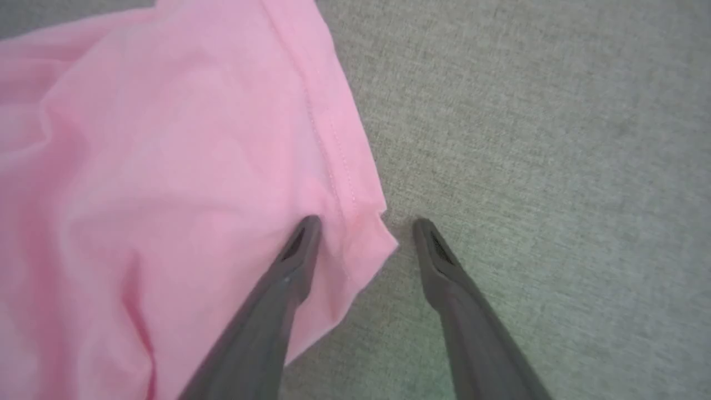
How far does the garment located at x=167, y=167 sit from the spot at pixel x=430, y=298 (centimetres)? 10.8 centimetres or so.
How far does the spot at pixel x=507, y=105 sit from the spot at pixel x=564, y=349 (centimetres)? 8.8 centimetres or so.
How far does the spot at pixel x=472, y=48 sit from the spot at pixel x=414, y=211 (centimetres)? 6.6 centimetres or so.
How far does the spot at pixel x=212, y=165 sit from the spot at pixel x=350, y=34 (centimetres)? 7.5 centimetres or so.
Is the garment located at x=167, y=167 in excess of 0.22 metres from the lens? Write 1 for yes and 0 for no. 0
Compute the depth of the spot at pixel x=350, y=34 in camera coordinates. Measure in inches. It's about 4.2 inches away.
